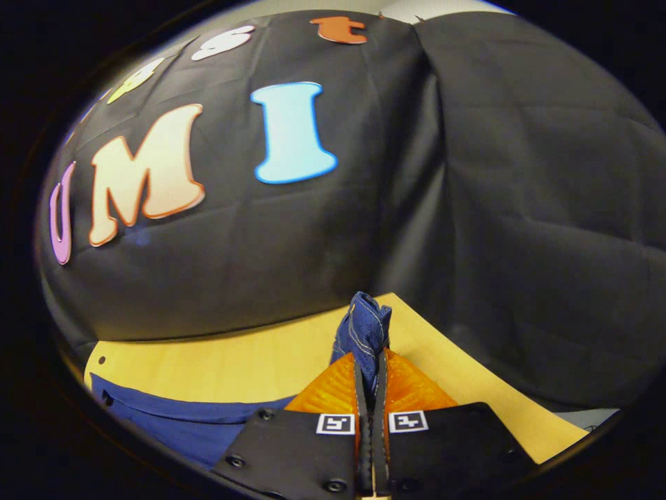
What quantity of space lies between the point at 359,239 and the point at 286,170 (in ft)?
0.85

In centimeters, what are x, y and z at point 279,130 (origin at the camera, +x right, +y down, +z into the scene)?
(-12.9, -29.7, 41.5)

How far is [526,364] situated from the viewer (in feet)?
1.34

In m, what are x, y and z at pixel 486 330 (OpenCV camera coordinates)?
(0.513, 0.315, 0.576)

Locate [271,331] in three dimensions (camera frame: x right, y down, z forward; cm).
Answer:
(-13.4, 18.9, 42.2)

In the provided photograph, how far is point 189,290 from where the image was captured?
0.45 meters

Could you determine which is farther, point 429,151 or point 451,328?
point 451,328

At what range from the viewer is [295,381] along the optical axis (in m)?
0.28

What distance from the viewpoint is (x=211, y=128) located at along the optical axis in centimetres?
36.6

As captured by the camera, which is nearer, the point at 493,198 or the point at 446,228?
the point at 493,198

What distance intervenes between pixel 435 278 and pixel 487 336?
317 millimetres

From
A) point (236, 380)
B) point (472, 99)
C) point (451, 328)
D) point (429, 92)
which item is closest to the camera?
point (236, 380)

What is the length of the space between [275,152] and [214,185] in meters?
0.15

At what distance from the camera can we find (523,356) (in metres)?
0.43

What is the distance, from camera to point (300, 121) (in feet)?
1.39

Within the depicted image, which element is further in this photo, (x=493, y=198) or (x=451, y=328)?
(x=451, y=328)

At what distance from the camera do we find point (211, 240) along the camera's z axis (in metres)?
0.44

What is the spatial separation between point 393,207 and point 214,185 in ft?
1.44

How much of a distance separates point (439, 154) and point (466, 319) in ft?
2.10

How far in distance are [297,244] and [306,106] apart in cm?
37.4

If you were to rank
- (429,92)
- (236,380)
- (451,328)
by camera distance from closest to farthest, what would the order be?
1. (236,380)
2. (429,92)
3. (451,328)

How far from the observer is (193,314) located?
461mm

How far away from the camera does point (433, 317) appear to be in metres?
0.74
